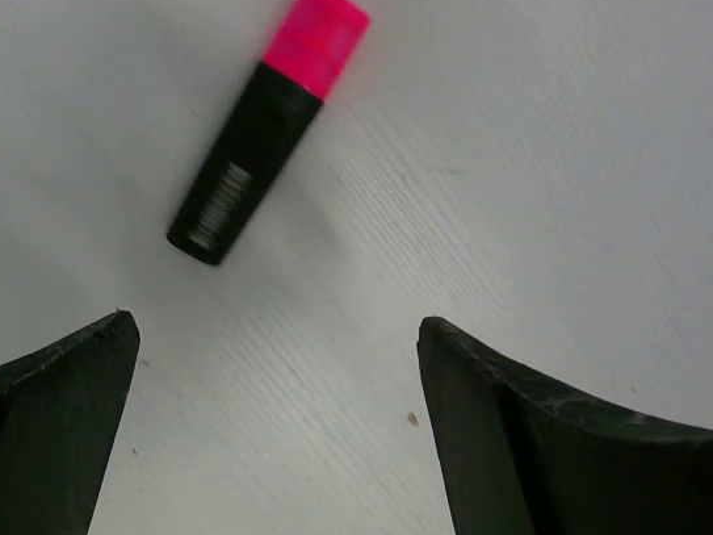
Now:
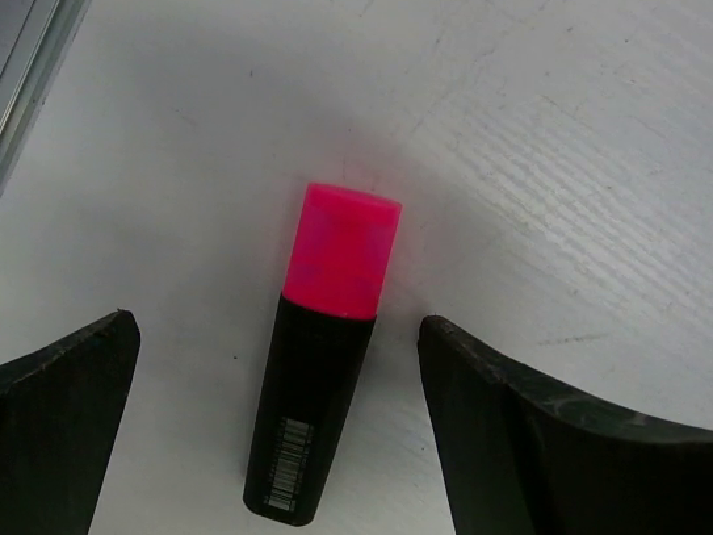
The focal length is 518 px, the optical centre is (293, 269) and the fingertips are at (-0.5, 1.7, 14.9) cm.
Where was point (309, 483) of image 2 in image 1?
[231, 226]
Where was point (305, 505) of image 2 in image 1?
[221, 246]
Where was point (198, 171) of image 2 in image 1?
out of view
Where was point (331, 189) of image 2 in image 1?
out of view
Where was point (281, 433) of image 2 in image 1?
[224, 176]
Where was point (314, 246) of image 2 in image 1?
[300, 25]
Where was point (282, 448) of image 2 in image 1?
[220, 191]
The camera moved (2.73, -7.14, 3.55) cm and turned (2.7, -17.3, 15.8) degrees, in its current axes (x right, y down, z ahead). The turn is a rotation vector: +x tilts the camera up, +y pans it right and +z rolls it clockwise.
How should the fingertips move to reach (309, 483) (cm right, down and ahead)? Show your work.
Same point in image 1: (231, 226)
Lens distortion: small
Without the rotation = (231, 226) rotated by (-2.7, 17.3, -15.8) degrees = (381, 247)
Parallax in y = 247 - 483 = -236 px
Pixels from centre = 247 - 269 = -22 px
Depth = (focal length · move down - pixels from centre · move ahead) / parallax = (518 · (-7.14) - (-22) · 3.55) / (-236) = (-3698.52 - (-78.1)) / (-236) = -3620.42 / (-236) = 15.3 cm
Right of the camera = (x - centre x) · depth / focal length = (309 - 293) · 15.3 / 518 = 0.5 cm
Down from the camera = (y - centre y) · depth / focal length = (483 - 269) · 15.3 / 518 = 6.3 cm
From the fingertips = (right, down, depth) - fingertips = (0.5, 6.3, 15.3) - (-0.5, 1.7, 14.9) = (1.0, 4.6, 0.4) cm
Between the fingers? no
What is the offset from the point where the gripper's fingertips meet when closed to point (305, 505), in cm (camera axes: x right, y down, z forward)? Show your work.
Same point in image 1: (221, 246)
Lens distortion: small
Without the rotation = (221, 246) rotated by (-2.7, 17.3, -15.8) degrees = (376, 269)
Parallax in y = 269 - 505 = -236 px
Pixels from centre = 269 - 269 = 0 px
Depth = (focal length · move down - pixels from centre · move ahead) / parallax = (518 · (-7.14) - 0 · 3.55) / (-236) = (-3698.52 - 0) / (-236) = -3698.52 / (-236) = 15.7 cm
Right of the camera = (x - centre x) · depth / focal length = (305 - 293) · 15.7 / 518 = 0.4 cm
Down from the camera = (y - centre y) · depth / focal length = (505 - 269) · 15.7 / 518 = 7.2 cm
From the fingertips = (right, down, depth) - fingertips = (0.4, 7.2, 15.7) - (-0.5, 1.7, 14.9) = (0.9, 5.5, 0.8) cm
Between the fingers? no
